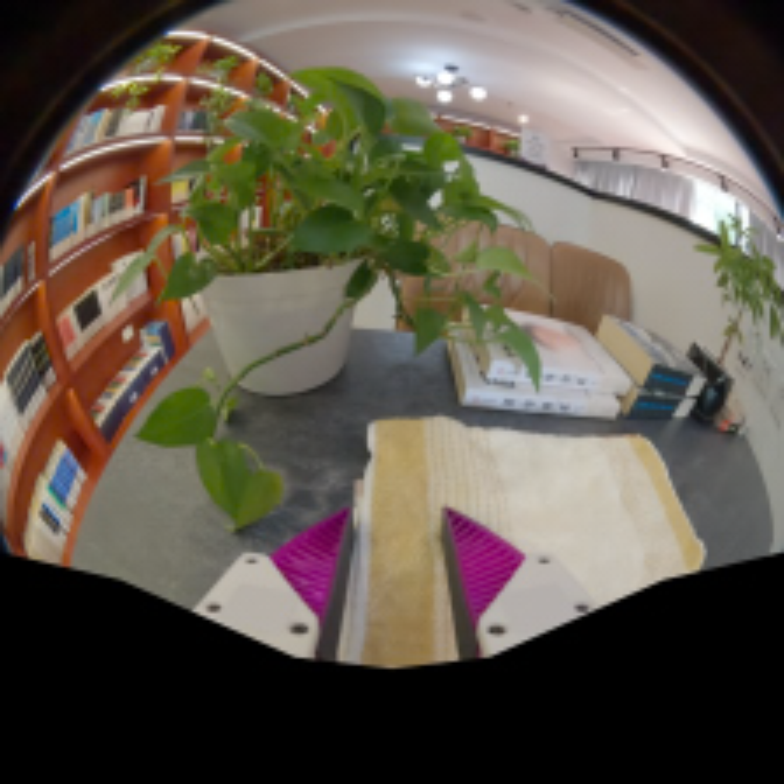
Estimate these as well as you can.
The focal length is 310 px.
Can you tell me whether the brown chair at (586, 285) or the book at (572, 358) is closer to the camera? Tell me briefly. the book
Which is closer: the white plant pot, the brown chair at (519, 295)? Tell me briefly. The white plant pot.
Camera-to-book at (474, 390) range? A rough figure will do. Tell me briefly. Somewhere near 30 cm.
